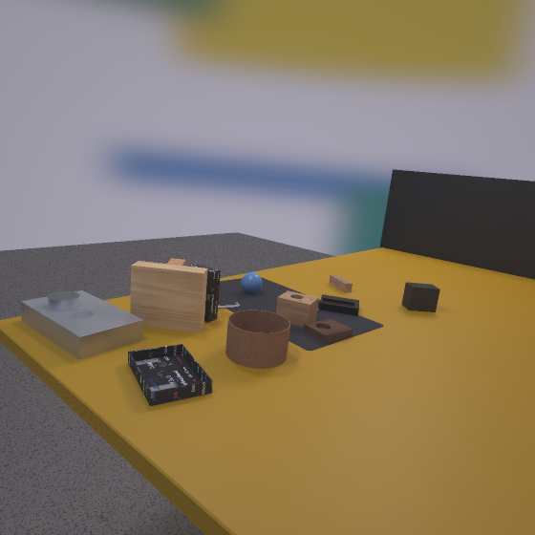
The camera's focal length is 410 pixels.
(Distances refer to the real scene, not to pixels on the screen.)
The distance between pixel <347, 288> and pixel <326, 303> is 19.4 cm.
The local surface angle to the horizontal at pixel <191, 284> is 90°.
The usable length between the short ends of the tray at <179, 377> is 12.2 cm.
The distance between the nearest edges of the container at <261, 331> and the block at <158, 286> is 7.6 cm.
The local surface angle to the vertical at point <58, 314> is 89°.
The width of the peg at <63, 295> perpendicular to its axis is 5.3 cm.
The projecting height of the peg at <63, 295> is 1.8 cm.
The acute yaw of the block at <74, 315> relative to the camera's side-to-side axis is 38°.
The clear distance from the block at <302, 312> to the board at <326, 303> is 7.3 cm.
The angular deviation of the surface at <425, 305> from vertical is 0°.
